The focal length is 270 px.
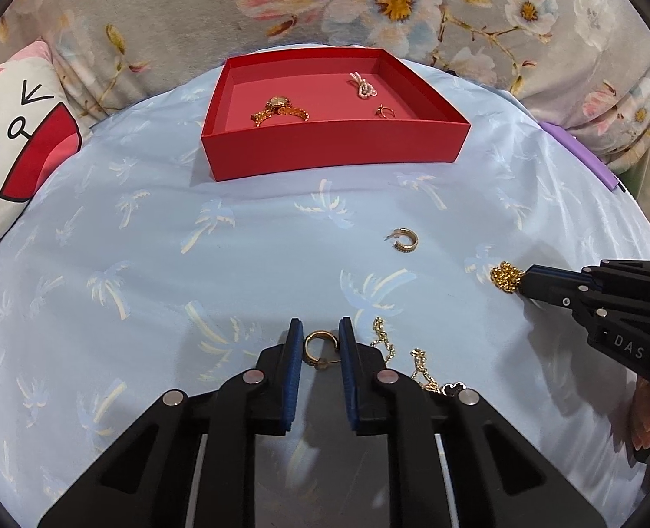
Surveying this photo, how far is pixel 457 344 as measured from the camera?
0.127 metres

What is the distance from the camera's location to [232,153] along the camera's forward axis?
7.48 inches

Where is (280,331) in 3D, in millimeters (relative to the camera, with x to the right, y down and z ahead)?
(-22, 34, 130)

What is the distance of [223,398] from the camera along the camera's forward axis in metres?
0.067

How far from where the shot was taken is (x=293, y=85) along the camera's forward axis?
0.316 metres

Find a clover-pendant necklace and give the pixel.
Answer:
(419, 363)

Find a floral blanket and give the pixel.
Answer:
(406, 13)

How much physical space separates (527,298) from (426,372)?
97 mm

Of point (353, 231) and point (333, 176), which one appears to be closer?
point (353, 231)

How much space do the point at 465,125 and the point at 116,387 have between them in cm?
32.9

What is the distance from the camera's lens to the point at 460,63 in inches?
15.00

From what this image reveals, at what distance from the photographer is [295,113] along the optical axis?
0.880 feet

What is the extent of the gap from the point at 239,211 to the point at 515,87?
650 millimetres

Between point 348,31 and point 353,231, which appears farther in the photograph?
point 348,31

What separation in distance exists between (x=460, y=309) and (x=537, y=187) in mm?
219

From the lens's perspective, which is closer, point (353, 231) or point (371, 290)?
point (371, 290)

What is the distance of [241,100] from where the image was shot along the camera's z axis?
11.59 inches

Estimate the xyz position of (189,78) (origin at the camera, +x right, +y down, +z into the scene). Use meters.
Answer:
(-0.237, -0.324, 0.341)

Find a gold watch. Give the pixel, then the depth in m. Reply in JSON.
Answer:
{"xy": [279, 107], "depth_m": 0.267}

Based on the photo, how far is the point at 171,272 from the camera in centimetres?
15.0

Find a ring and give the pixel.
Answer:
[385,111]

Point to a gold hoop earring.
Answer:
[317, 348]

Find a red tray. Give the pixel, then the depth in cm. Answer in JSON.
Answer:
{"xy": [332, 150], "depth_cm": 20.7}
